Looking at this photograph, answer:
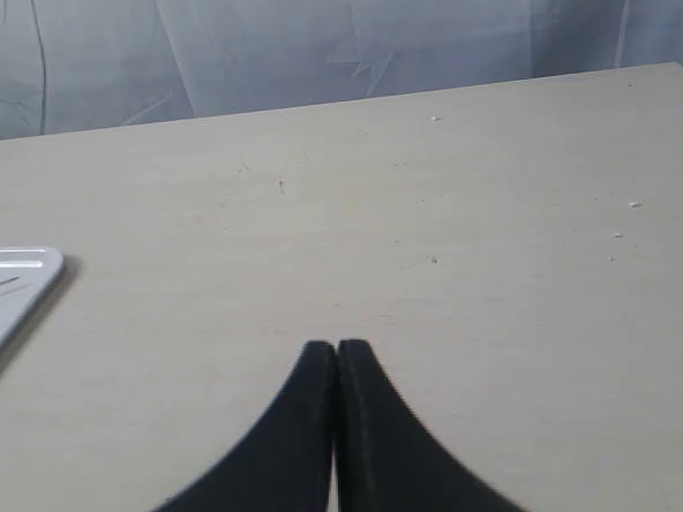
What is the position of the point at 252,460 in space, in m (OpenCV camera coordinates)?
(-0.011, 0.026, 0.075)

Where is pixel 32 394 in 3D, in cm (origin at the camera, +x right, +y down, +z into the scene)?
(-19.1, 8.6, 35.8)

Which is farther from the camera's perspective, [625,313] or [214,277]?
[214,277]

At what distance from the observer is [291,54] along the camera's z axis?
2.429 feet

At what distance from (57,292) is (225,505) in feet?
1.401

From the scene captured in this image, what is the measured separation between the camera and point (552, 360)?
0.329 m

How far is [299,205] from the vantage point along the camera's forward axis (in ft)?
1.618

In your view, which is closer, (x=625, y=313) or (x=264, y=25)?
(x=625, y=313)

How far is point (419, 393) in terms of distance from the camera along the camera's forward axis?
0.322m

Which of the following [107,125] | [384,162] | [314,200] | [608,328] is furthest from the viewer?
[107,125]

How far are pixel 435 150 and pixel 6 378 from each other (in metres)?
0.392

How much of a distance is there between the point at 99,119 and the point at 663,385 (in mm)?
761

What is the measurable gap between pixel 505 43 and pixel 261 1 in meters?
0.316

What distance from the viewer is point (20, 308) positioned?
1.359 ft

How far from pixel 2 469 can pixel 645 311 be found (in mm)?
378

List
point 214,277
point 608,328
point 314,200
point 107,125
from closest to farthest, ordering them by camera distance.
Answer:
1. point 608,328
2. point 214,277
3. point 314,200
4. point 107,125

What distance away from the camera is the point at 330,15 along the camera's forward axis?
71.0 centimetres

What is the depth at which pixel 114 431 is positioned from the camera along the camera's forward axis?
329 millimetres

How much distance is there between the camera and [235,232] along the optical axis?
472 mm

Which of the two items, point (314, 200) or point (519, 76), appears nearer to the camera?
point (314, 200)

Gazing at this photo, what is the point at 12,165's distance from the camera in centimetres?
63.5

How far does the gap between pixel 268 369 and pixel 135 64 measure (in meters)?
0.567

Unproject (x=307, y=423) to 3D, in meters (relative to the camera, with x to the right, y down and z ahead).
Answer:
(-0.005, 0.024, 0.084)
